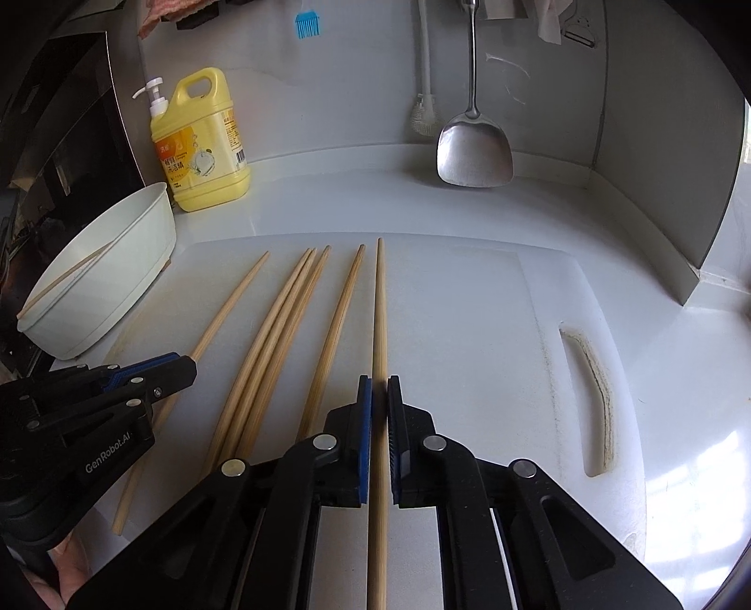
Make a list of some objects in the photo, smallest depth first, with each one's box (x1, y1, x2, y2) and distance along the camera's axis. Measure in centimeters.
white cutting board: [85, 233, 645, 609], 15.2 cm
metal spatula: [437, 0, 513, 187], 28.3 cm
yellow detergent bottle: [133, 68, 250, 212], 28.4 cm
white brush: [410, 0, 442, 137], 31.4 cm

